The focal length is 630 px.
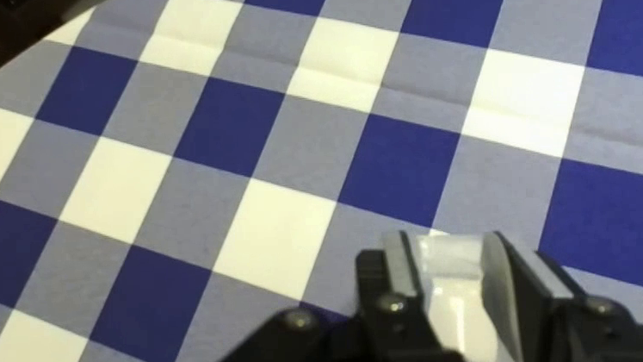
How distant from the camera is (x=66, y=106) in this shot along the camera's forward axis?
0.326 meters

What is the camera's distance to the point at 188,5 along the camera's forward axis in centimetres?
33.3

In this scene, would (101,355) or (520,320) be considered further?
(101,355)

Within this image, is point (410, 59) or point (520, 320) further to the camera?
point (410, 59)

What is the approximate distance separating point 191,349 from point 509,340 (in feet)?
0.512

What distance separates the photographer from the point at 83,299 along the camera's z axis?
28.1cm

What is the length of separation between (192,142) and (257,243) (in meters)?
0.063

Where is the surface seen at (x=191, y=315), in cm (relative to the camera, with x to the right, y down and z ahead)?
(-5.5, 5.7, 26.7)

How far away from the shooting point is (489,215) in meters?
0.254

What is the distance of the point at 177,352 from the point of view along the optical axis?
0.262 metres

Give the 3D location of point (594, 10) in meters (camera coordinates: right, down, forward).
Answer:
(0.120, -0.075, 0.280)

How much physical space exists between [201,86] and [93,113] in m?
0.058

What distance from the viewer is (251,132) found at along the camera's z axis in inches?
11.64

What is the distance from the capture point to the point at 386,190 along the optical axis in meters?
0.269

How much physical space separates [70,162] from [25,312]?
0.074 meters

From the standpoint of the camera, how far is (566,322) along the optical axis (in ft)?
0.390

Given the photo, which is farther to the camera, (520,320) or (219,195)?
(219,195)

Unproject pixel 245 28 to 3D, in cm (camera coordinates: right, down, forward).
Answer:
(-3.8, -7.6, 32.0)

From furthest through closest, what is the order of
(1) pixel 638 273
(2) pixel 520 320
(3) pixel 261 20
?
(3) pixel 261 20 > (1) pixel 638 273 > (2) pixel 520 320

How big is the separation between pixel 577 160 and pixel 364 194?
0.088 meters

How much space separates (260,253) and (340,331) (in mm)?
150

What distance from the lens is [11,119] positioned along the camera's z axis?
0.330 meters

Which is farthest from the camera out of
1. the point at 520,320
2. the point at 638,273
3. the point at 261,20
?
the point at 261,20
